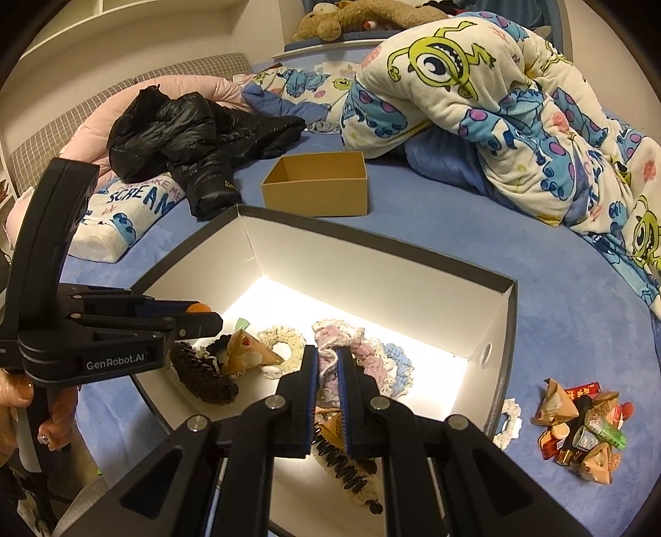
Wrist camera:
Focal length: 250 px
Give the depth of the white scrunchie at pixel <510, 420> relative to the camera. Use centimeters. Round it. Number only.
17
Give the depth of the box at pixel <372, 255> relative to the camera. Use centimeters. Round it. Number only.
22
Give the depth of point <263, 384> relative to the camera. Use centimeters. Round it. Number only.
25
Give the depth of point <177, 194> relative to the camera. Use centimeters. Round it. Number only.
62
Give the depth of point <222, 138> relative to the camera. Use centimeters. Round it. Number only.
74
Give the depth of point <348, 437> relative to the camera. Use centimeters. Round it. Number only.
7
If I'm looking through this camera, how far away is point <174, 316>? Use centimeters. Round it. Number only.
14
